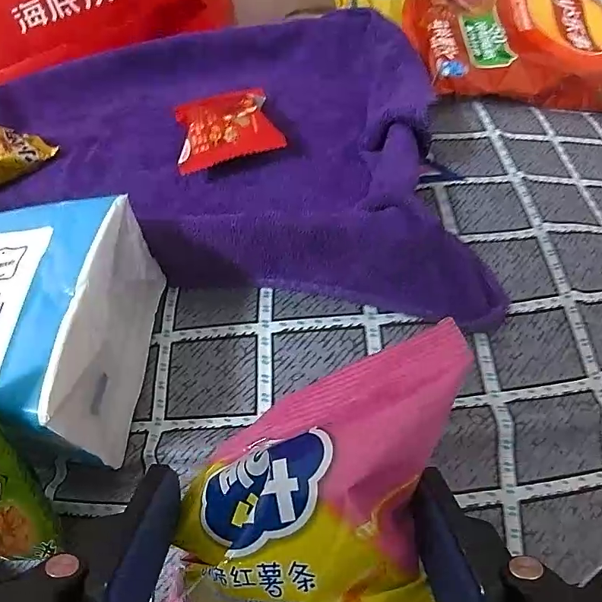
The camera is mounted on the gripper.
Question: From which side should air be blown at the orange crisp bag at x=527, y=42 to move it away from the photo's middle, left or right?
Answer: left

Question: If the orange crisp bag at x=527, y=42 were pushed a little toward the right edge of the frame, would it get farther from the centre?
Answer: yes

